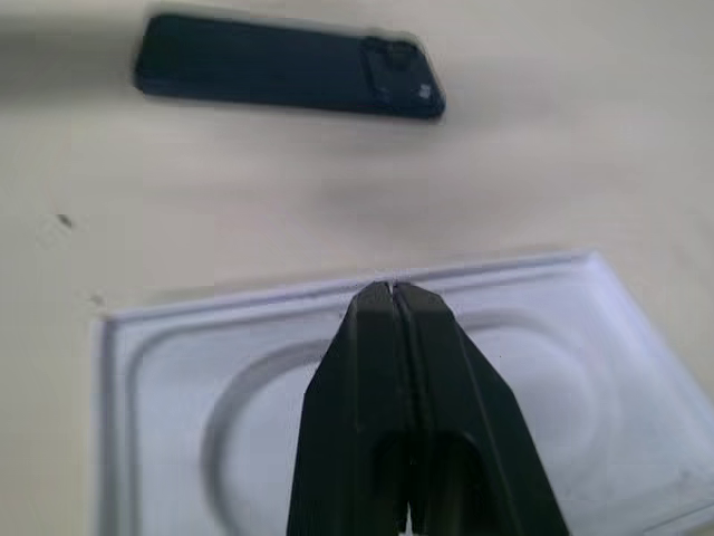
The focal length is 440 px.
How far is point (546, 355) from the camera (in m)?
0.155
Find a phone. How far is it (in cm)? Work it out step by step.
Location: (373, 80)
Endpoints: (139, 52), (435, 78)
Size in pixels = √((435 − 139)² + (78 − 52)²) = 297 px
Physical size ≈ 16.2 cm
Distance from the camera = focal length × physical size ÷ size in pixels = 440 × 16.2 ÷ 297 = 24.0 cm
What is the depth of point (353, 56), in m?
0.256
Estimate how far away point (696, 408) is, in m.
0.161
